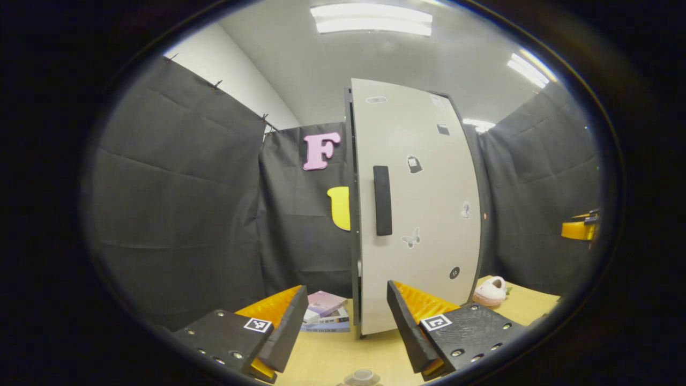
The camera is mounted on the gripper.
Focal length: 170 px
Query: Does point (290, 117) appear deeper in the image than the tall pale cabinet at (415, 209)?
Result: yes
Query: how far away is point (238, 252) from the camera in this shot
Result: 33.5 in
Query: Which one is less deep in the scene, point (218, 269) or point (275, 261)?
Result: point (218, 269)
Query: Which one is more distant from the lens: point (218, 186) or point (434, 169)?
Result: point (218, 186)
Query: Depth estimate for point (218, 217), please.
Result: 30.7 in
